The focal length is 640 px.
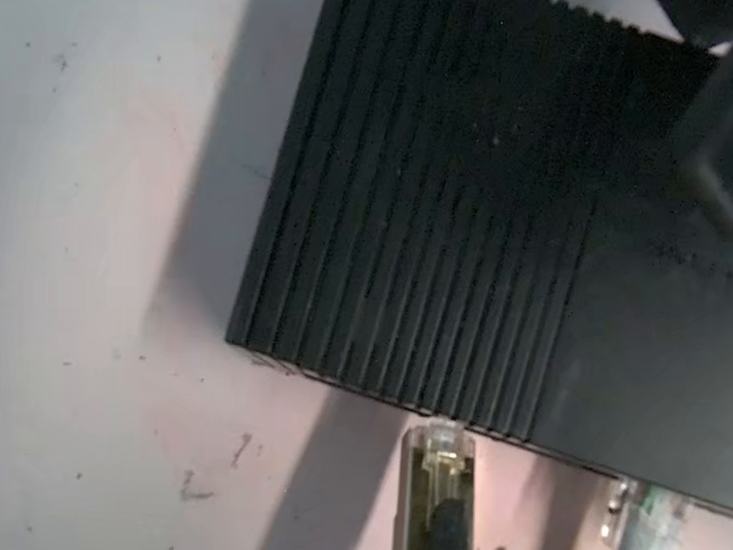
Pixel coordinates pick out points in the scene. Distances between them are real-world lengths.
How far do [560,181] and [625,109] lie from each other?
1.6 cm

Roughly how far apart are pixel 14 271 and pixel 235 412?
0.176ft

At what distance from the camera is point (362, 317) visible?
11.0 centimetres

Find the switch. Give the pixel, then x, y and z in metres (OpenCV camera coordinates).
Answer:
[419,185], at (0.010, -0.013, 0.116)

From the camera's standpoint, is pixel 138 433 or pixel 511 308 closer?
pixel 511 308

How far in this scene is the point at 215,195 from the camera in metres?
0.14

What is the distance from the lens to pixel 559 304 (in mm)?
107

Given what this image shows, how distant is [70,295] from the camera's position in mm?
139

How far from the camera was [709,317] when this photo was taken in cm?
10.3

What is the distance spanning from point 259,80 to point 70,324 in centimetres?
6.1

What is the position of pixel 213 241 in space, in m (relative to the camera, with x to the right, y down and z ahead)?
(-0.031, -0.005, 0.139)

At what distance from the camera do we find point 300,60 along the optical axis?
0.478 ft

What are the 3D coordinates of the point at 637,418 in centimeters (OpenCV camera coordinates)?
(4.5, 2.3, 10.1)

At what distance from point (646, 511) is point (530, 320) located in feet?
0.12

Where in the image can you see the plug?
(433,502)

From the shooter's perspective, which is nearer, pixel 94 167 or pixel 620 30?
pixel 620 30

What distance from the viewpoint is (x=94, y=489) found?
5.14 inches

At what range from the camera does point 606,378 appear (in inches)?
4.06

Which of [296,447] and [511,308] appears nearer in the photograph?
[511,308]
